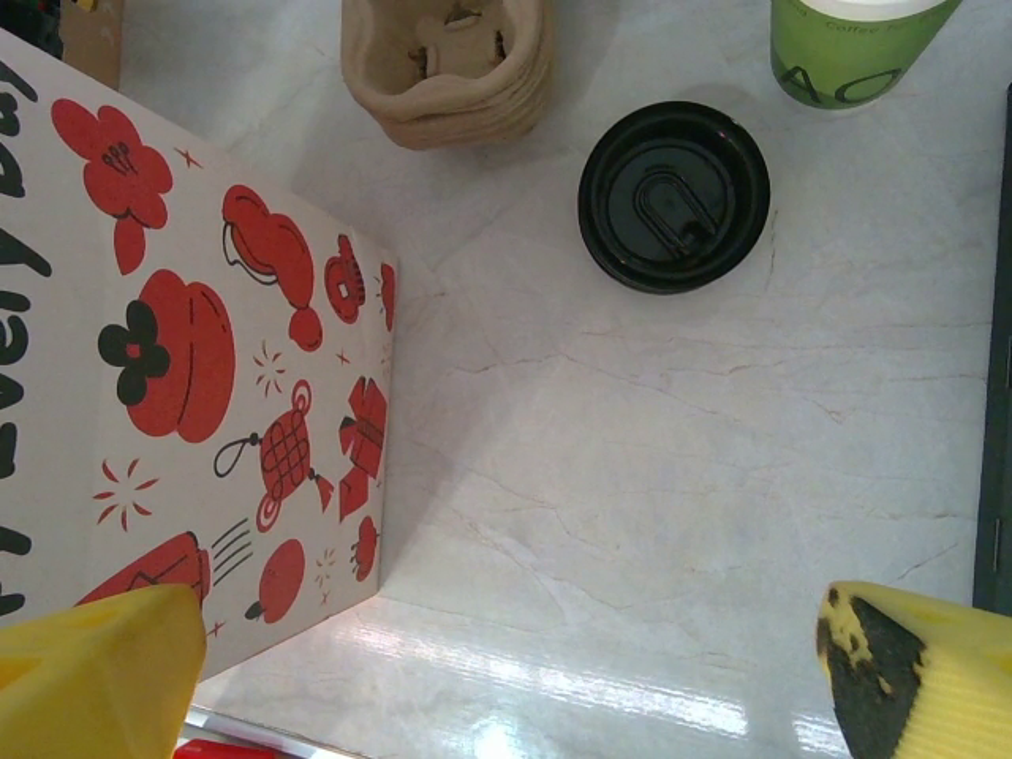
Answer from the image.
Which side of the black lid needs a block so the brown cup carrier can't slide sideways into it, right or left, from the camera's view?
left

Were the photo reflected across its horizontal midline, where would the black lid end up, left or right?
right

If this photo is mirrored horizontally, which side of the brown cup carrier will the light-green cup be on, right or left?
left

